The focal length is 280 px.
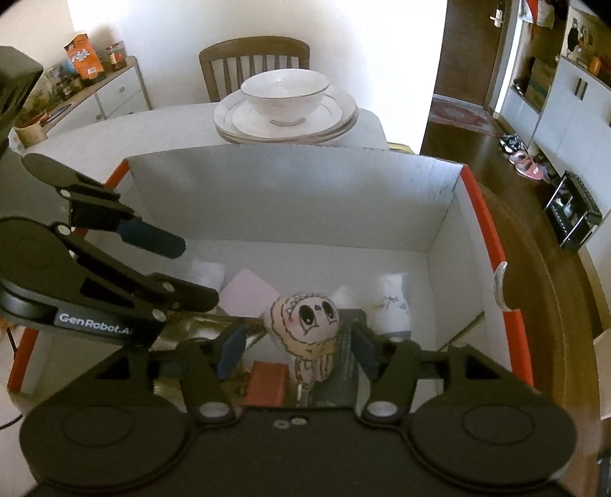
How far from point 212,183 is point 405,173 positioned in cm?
15.1

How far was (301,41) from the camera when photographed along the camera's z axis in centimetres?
76.7

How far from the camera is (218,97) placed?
3.345ft

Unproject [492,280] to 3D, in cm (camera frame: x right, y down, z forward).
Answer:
(10.6, 1.1, 12.9)

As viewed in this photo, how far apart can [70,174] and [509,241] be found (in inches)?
15.12

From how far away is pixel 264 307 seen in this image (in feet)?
0.755

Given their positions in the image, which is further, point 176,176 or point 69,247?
point 176,176

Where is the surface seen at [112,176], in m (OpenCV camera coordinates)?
(-0.152, -0.068, 0.188)

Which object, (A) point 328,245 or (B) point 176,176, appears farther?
(A) point 328,245

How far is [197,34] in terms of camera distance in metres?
0.821

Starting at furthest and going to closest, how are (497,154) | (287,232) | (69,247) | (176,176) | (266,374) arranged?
(497,154) > (287,232) > (176,176) > (266,374) > (69,247)

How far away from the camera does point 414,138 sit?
111.5 centimetres

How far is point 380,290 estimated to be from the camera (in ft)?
0.513

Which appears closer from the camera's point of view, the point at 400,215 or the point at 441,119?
the point at 400,215

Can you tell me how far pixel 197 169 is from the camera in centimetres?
20.8

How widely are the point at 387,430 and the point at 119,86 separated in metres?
1.363

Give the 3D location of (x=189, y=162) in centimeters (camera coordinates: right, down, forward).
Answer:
(-8.6, -7.7, 20.3)

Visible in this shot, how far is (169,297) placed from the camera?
0.420ft

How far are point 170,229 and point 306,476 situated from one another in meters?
0.277

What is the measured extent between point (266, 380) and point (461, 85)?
299.6 centimetres

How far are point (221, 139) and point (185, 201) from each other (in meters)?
0.209

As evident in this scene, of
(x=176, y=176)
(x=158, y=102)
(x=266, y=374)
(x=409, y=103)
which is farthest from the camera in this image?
(x=158, y=102)

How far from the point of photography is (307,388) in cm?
14.0
